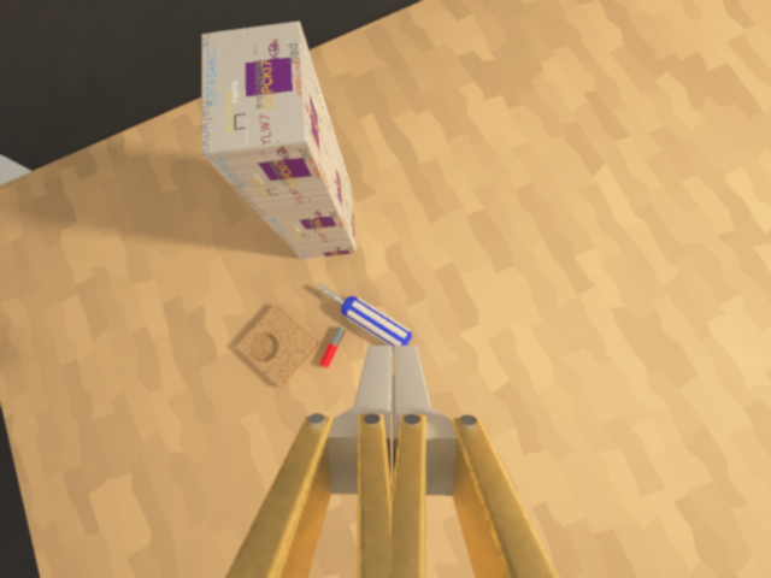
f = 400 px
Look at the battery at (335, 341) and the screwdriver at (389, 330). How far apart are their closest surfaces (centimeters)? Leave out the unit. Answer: 1.1
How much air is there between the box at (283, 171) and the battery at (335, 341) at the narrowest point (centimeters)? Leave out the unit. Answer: 8.2
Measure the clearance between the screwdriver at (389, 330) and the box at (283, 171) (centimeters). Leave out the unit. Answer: 3.4
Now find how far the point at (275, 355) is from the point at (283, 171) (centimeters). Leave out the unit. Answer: 23.0
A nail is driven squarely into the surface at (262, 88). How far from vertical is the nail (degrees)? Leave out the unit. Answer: 0
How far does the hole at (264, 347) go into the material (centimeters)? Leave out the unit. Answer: 0.7
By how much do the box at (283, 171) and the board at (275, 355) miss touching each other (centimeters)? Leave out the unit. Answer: 5.9
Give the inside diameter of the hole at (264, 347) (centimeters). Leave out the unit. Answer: 3.1
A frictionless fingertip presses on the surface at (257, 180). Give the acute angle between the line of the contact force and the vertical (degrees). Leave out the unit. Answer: 90
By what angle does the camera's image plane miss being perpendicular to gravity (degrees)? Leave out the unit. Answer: 12
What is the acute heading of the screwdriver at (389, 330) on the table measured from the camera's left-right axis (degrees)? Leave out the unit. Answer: 33
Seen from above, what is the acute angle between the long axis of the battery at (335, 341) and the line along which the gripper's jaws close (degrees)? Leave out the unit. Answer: 66
